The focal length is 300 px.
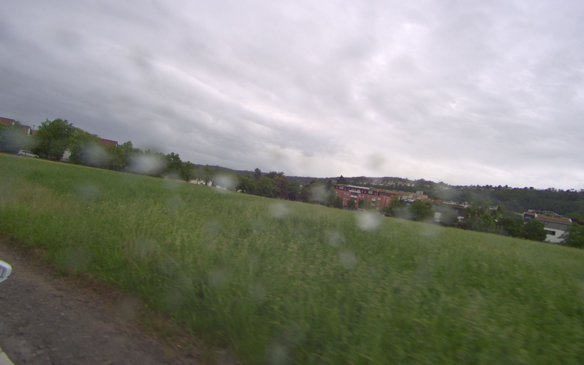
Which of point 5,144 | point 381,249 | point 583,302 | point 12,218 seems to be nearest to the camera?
point 583,302

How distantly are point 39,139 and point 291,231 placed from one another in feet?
302

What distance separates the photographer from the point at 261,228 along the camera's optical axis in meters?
7.67

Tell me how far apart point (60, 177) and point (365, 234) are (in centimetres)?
1453

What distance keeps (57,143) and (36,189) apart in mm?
83142

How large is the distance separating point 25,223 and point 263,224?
4804 mm

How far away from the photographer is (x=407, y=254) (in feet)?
19.3

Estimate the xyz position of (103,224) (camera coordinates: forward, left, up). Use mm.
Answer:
(5462, 3446, -591)

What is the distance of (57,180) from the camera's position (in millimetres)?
13194

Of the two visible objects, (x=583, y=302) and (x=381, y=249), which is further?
(x=381, y=249)

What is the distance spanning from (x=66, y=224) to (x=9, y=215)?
38.9 inches

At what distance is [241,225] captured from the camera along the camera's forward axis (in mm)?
8249

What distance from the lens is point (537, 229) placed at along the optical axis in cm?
7669

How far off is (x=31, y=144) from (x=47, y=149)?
3.21 m

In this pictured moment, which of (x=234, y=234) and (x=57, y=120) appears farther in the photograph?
(x=57, y=120)

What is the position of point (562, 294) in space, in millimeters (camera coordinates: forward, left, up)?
(4715, -4231, -1570)

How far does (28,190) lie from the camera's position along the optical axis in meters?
8.50

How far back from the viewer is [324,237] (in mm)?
8260

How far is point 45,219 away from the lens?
19.1 ft

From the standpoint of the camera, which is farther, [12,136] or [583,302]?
[12,136]

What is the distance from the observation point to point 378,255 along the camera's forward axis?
6742mm

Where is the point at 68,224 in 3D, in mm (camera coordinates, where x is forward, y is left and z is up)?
(5771, 4314, -622)

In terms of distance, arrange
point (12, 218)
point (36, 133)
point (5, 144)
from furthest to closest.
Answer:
point (5, 144) → point (36, 133) → point (12, 218)
